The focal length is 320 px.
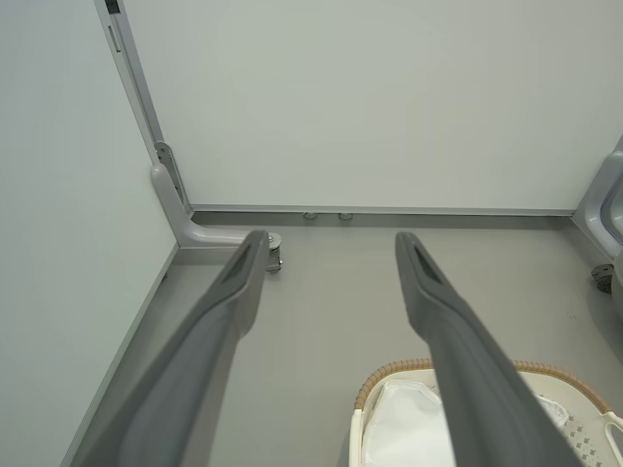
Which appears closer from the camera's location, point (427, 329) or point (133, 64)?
point (427, 329)

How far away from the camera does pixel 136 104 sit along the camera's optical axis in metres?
0.51

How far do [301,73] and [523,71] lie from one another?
0.40 metres

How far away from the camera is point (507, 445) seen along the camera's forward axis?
0.05 meters

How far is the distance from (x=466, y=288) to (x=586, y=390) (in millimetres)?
312

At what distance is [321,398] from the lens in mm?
507

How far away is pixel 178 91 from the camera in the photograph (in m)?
0.59

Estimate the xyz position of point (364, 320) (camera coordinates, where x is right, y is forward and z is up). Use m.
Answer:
(0.102, 0.610, -0.166)

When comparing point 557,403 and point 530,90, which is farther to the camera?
point 530,90

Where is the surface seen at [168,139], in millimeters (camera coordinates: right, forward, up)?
(-291, 652, 192)

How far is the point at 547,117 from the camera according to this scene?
1.928ft

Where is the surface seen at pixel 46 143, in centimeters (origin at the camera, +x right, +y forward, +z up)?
(-28.7, 34.2, 9.7)

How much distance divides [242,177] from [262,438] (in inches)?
19.33

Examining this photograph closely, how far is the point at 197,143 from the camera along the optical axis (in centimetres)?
65.5

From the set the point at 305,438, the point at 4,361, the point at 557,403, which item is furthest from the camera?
the point at 305,438

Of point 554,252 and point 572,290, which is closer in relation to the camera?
point 572,290

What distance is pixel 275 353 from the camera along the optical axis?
0.57m

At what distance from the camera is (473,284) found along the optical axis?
66.5cm

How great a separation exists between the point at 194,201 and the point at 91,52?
0.39 meters

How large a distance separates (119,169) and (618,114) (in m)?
0.91

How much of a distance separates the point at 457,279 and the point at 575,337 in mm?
230

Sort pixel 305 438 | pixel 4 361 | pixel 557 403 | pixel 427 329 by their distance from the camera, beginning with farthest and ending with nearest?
pixel 305 438 → pixel 557 403 → pixel 4 361 → pixel 427 329

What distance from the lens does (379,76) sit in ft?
1.82
